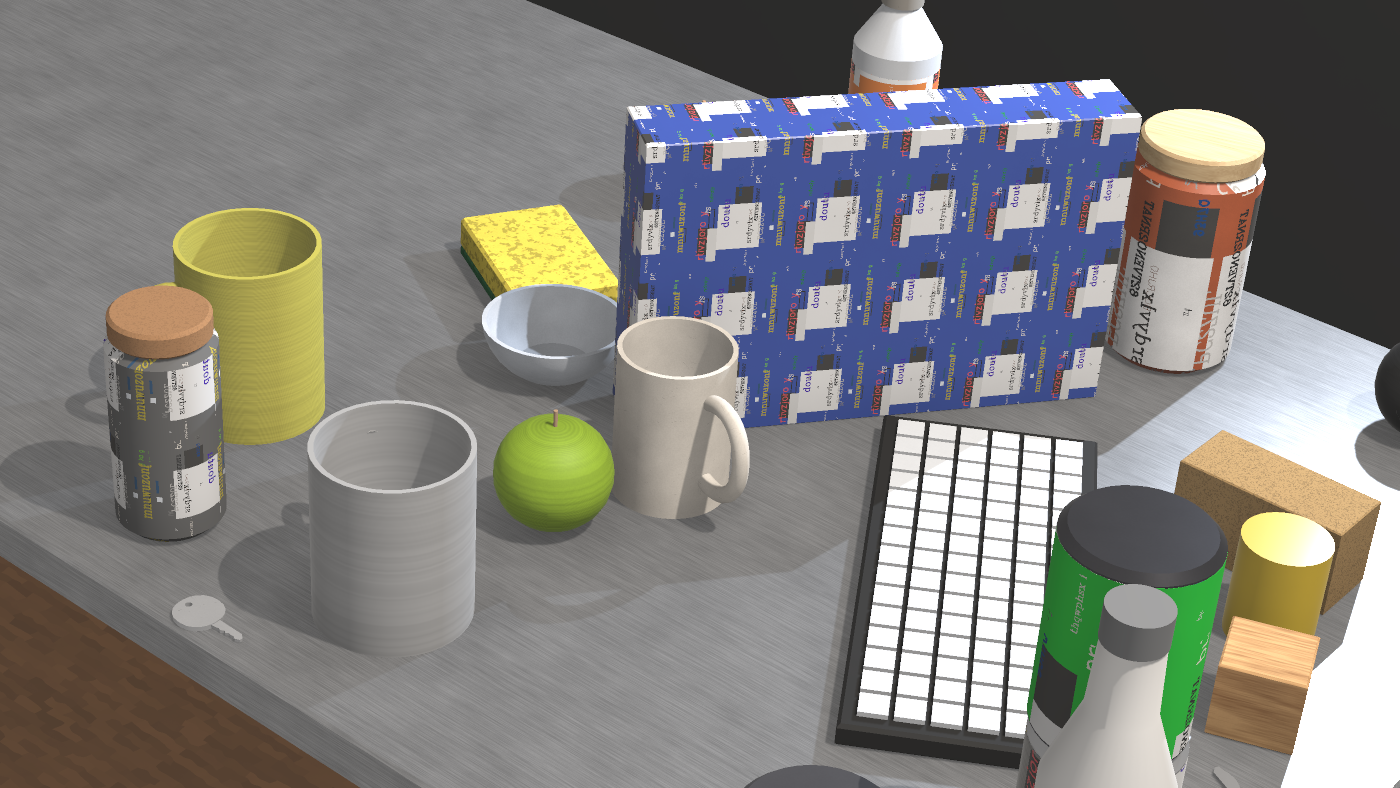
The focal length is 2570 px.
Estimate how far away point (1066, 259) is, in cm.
155.5
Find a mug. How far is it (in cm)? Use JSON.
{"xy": [392, 540], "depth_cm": 131.5}
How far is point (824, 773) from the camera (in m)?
1.244
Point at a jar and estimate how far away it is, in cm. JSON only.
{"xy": [165, 413], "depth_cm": 137.8}
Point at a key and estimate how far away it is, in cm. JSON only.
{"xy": [203, 615], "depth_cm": 137.1}
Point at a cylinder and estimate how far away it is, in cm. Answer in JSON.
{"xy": [1280, 572], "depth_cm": 137.0}
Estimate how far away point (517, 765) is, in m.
1.288
